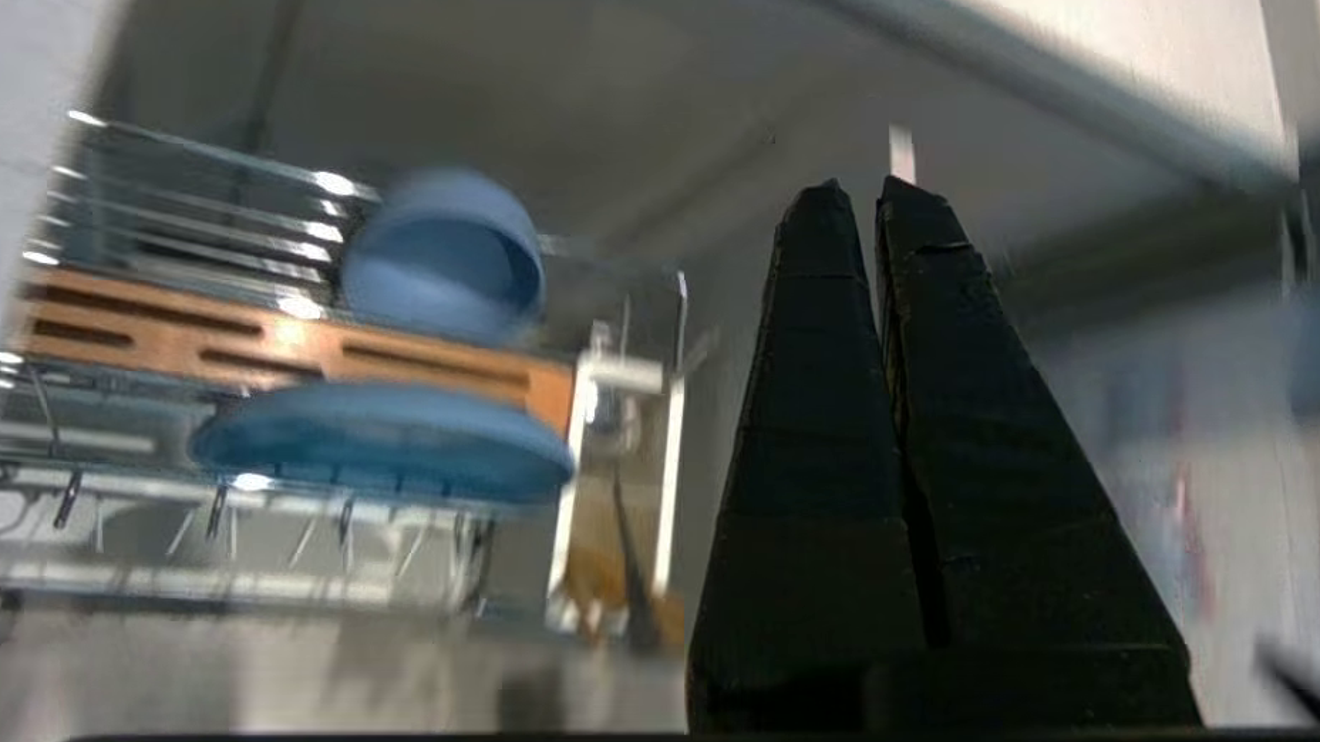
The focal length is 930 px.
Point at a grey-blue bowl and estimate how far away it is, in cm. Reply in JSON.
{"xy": [443, 276], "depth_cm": 54.7}
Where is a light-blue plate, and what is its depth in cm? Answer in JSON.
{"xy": [393, 439], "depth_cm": 44.1}
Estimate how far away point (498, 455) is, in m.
0.466
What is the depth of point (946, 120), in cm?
60.6
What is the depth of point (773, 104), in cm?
59.8
